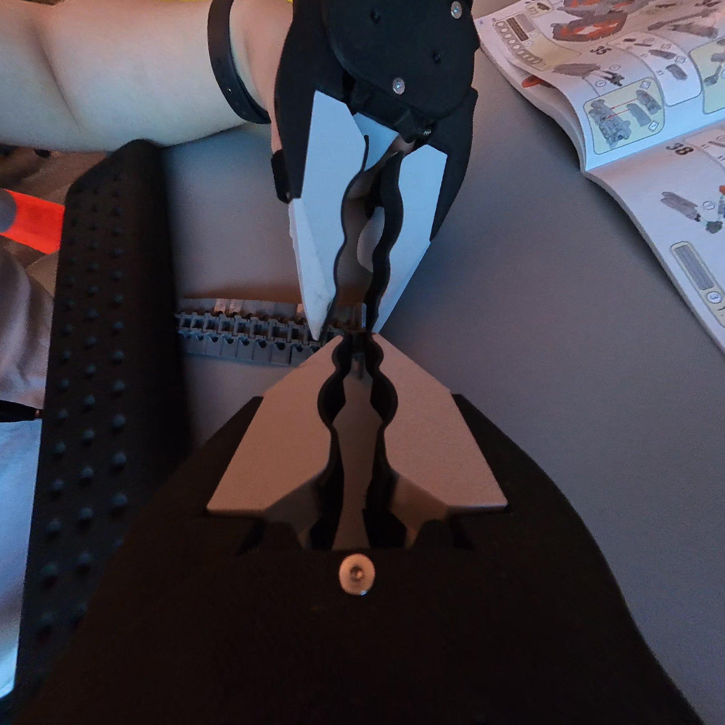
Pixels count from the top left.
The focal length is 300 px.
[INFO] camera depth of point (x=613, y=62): 18.1 centimeters
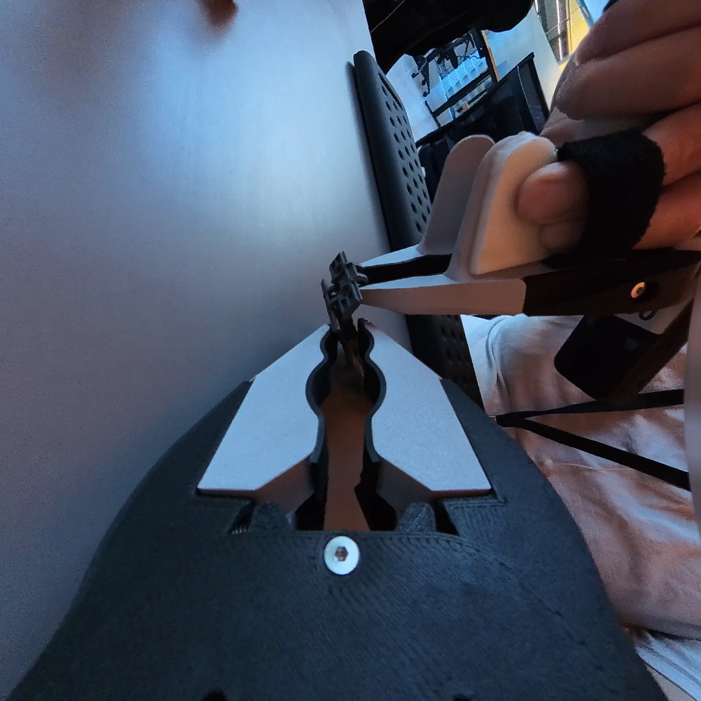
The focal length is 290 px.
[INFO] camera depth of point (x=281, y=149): 18.5 centimeters
